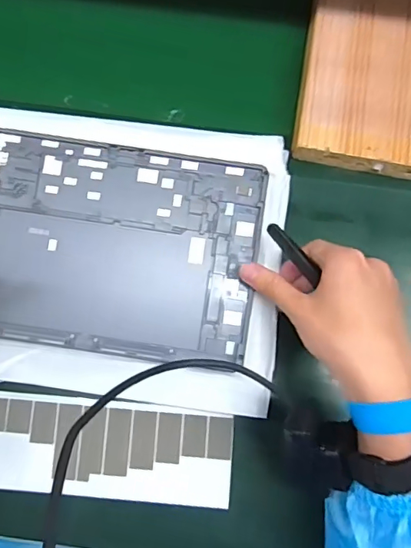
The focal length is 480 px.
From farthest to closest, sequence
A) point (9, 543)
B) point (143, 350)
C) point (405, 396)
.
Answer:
point (9, 543) → point (143, 350) → point (405, 396)

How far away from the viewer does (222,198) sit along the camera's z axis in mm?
394

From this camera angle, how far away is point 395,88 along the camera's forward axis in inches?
18.39

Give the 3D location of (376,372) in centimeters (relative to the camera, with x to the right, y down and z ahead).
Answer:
(10.6, 6.2, 30.8)

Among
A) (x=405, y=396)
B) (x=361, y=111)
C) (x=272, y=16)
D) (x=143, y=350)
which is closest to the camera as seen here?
(x=405, y=396)

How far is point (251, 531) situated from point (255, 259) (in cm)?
22.7

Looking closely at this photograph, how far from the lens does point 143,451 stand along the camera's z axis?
15.91 inches

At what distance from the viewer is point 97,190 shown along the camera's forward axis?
38.6 cm

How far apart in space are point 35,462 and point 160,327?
0.162m

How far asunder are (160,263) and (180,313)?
1.72 inches

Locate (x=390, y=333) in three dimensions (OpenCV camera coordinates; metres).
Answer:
(0.121, 0.040, 0.327)

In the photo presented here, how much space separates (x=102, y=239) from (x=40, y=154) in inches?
3.41

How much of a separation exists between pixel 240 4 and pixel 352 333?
0.589m

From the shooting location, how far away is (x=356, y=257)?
1.112 ft

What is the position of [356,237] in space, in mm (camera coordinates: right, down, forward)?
(138, -34, 458)

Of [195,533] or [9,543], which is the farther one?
[9,543]

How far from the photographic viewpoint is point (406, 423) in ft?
1.015

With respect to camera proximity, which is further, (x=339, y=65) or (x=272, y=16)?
(x=272, y=16)

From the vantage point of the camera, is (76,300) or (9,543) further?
(9,543)

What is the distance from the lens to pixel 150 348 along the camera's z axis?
37.7cm

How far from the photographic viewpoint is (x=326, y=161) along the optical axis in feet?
1.497

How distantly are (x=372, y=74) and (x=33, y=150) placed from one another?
32.0 centimetres

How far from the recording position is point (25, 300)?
373 millimetres
